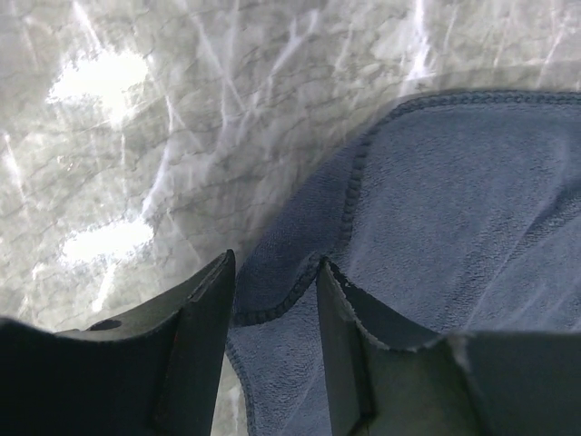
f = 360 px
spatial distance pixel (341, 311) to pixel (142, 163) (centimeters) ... 9.7
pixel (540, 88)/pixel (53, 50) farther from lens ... pixel (540, 88)
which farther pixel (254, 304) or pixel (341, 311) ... pixel (254, 304)
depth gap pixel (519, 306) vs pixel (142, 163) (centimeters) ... 7.8
